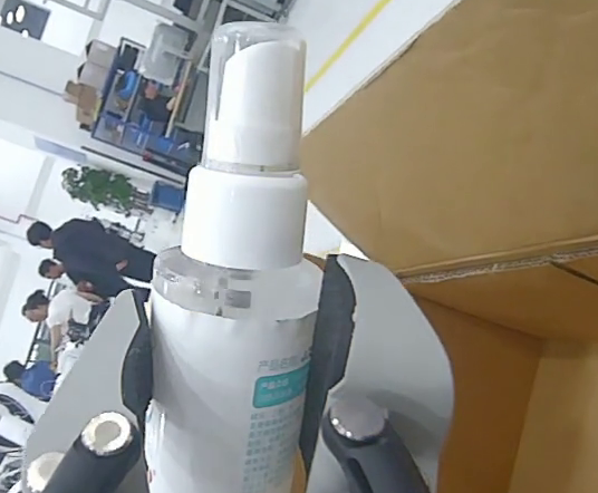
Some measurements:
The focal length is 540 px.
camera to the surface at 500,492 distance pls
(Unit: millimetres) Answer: 426 mm.
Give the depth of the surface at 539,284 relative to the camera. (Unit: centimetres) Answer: Depth: 30.2 cm.
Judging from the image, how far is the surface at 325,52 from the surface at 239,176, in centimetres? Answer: Roughly 367.9 cm.
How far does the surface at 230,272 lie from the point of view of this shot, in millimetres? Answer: It's 112 mm away.
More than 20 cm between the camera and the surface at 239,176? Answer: no
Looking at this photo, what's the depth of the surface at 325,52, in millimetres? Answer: Approximately 3579 mm.
